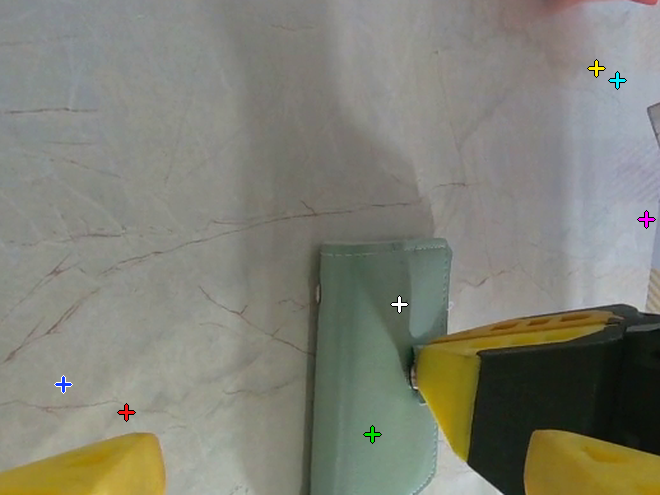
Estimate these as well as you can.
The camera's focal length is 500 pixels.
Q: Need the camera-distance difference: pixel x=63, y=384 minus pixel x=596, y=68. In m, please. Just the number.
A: -0.249
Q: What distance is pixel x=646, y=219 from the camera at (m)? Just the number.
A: 0.536
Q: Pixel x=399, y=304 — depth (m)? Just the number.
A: 0.173
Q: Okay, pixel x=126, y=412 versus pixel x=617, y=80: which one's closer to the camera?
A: pixel x=126, y=412
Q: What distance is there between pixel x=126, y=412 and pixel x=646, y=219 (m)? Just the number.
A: 0.579
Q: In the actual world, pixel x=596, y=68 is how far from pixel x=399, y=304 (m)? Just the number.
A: 0.286
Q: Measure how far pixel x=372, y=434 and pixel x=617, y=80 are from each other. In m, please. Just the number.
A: 0.370
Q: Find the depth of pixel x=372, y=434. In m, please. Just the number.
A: 0.168
